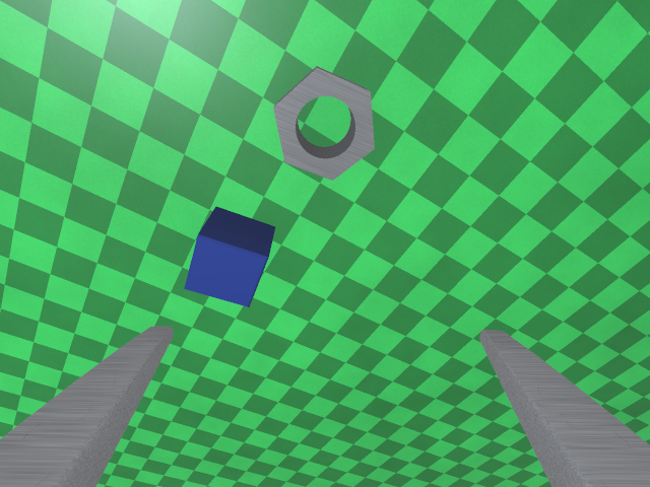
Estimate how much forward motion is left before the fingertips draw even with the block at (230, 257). About 29 mm, forward only.
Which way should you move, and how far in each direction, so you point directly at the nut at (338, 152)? Jog 4 mm right and 46 mm up.
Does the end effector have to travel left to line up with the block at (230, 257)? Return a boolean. True
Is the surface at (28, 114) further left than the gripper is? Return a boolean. True
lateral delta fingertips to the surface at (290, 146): 13 mm left, more or less.
